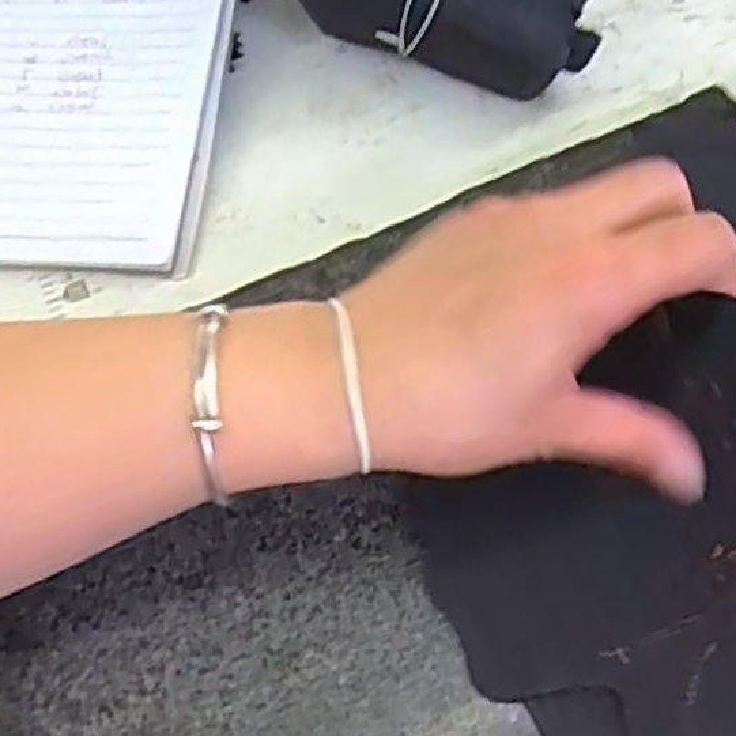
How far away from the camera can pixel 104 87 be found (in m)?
0.457

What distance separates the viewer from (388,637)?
0.998ft

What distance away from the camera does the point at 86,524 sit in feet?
0.889

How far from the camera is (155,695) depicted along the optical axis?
302 millimetres

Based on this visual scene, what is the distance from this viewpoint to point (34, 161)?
17.33 inches

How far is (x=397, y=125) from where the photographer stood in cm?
46.0

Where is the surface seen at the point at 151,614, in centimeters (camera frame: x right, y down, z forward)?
(-7.4, 8.4, 31.7)

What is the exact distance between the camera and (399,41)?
1.459ft

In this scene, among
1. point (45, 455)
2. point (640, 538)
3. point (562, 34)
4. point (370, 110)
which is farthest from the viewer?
point (370, 110)

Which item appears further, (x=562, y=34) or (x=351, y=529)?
(x=562, y=34)

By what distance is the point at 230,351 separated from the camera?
270mm

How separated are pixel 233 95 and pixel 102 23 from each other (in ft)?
0.239

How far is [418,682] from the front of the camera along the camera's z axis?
0.973 ft

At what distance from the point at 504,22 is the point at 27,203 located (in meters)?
0.234

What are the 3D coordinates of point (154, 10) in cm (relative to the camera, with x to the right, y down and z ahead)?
(-10.7, -18.1, 46.8)

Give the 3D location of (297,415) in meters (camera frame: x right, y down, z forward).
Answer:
(-0.020, 0.014, 0.265)

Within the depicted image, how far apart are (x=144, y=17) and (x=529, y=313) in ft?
1.012

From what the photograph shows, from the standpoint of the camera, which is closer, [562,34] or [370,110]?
[562,34]

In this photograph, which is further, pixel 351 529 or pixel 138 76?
pixel 138 76

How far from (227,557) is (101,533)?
0.058m

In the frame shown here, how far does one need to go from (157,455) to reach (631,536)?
15.9 cm

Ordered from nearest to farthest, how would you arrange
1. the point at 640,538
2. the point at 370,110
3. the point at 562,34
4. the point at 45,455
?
the point at 45,455
the point at 640,538
the point at 562,34
the point at 370,110

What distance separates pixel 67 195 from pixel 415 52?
182 mm
